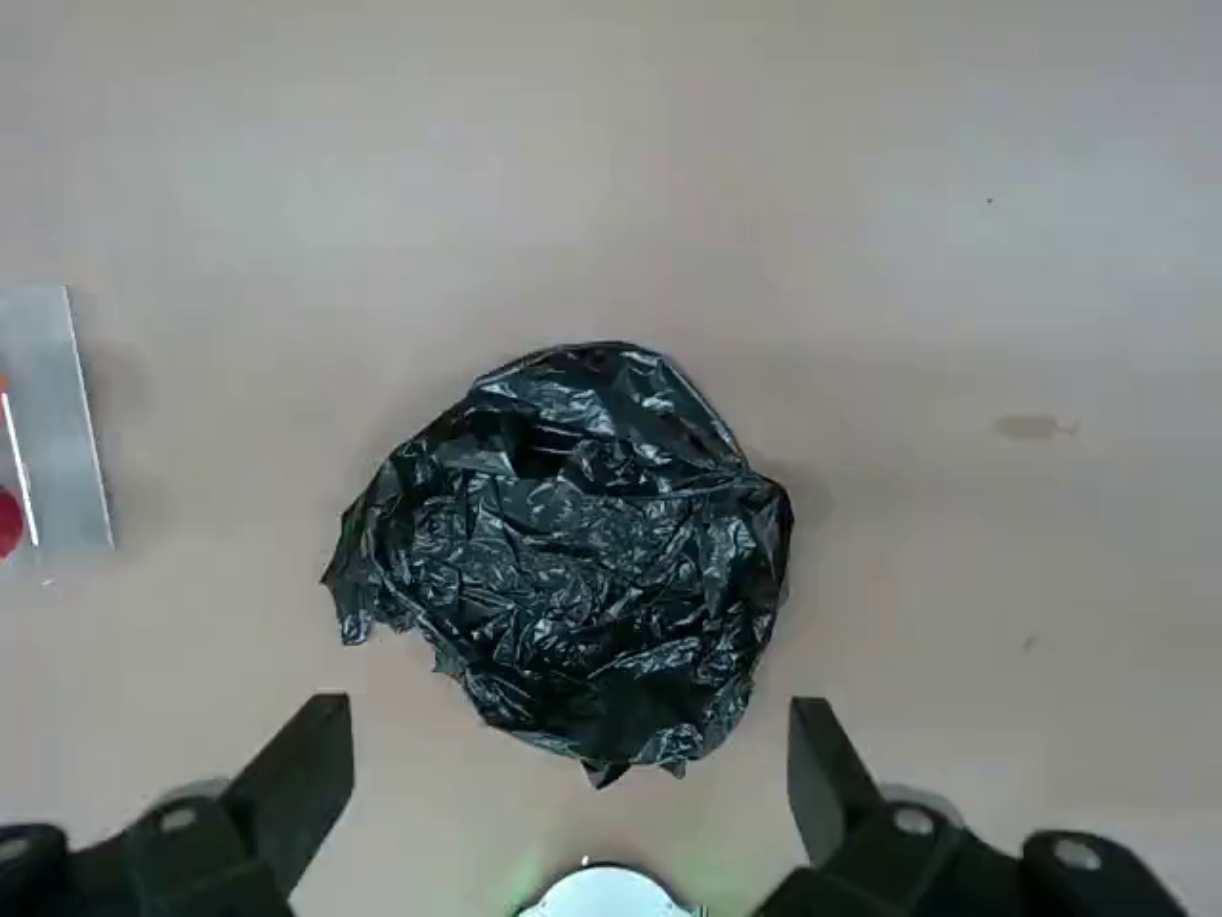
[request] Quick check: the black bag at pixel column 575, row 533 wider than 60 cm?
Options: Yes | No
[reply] No
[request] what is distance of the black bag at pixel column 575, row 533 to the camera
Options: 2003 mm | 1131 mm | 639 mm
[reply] 639 mm
